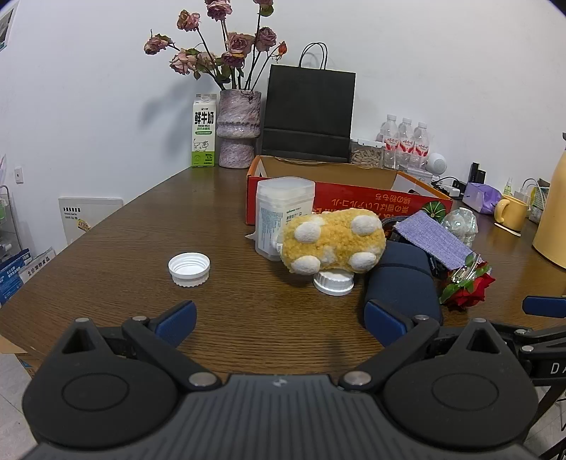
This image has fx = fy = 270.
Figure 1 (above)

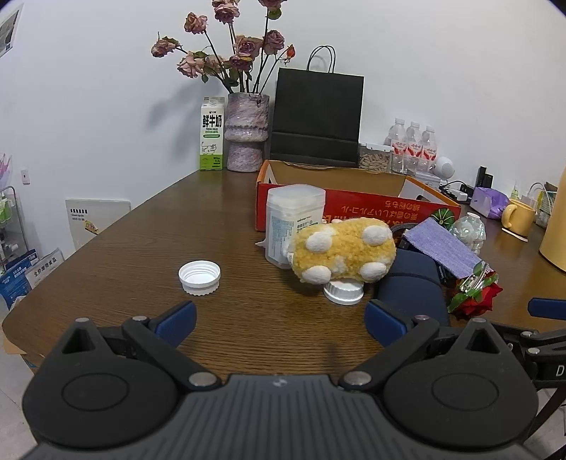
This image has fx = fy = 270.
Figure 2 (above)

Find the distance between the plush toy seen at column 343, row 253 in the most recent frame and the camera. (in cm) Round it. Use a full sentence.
The z-distance from the camera to the plush toy seen at column 343, row 253 in the most recent frame is 23cm.
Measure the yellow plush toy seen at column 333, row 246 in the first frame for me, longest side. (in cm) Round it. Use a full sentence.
A ruler laid along the yellow plush toy seen at column 333, row 246 in the first frame would read about 10cm.
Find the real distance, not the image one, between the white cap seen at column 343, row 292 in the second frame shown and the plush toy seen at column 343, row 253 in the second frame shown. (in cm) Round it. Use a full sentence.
The actual distance between the white cap seen at column 343, row 292 in the second frame shown and the plush toy seen at column 343, row 253 in the second frame shown is close to 4cm.
